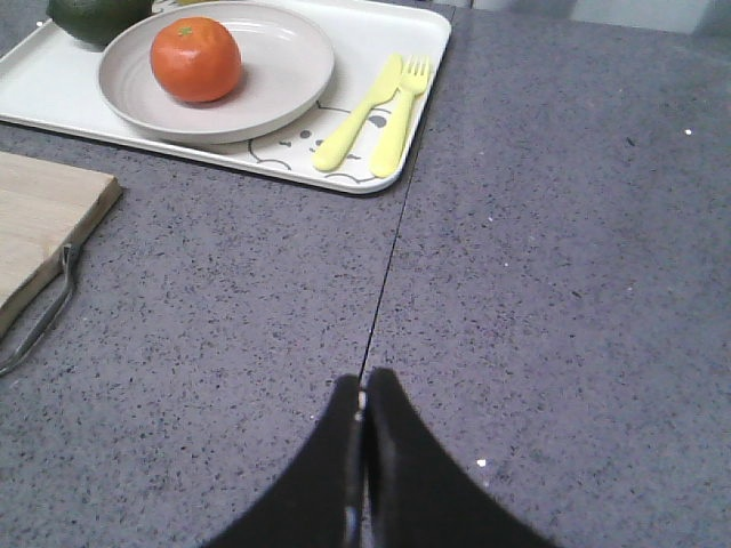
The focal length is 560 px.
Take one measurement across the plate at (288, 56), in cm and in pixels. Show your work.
Real size ≈ 19.4 cm
Edge pixels: (98, 72), (331, 72)
Size in pixels = 331 - 98 = 233 px
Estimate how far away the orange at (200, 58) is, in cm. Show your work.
Real size ≈ 6.9 cm
Edge pixels: (152, 67), (239, 52)
Size in pixels = √((239 - 152)² + (67 - 52)²) = 88 px
Depth = focal length × real size / size in pixels = 560 × 6.9 / 88 = 43.9 cm
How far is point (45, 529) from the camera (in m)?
0.276
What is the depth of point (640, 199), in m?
0.426
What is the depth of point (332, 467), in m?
0.079
